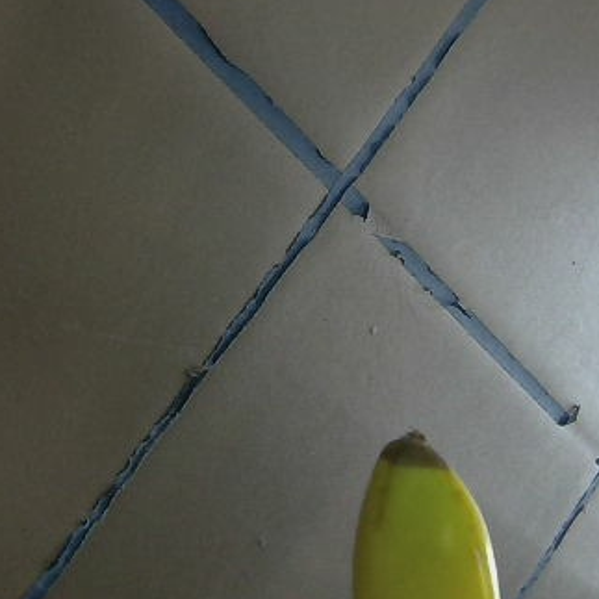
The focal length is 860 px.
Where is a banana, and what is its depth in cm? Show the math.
Location: (423, 542)
Edges: (358, 523), (484, 523)
Apparent span = 484 - 358 = 126 px
True span: about 3.7 cm
Depth = focal length * true span / apparent span = 860 * 3.7 / 126 = 25.3 cm
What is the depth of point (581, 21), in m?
0.48
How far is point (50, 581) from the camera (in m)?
0.38
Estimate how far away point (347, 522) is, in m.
0.49
